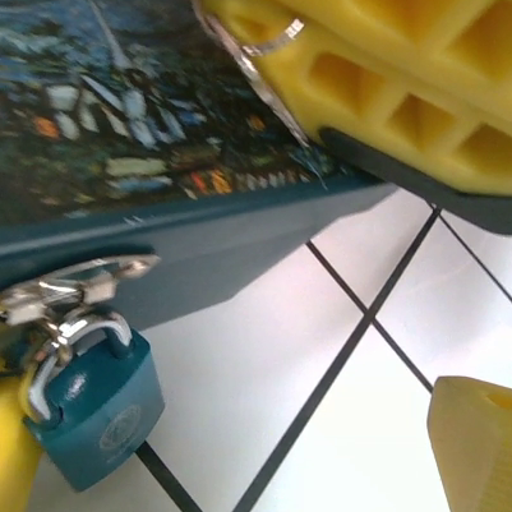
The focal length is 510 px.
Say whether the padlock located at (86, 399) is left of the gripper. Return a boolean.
true
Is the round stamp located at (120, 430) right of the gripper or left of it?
left
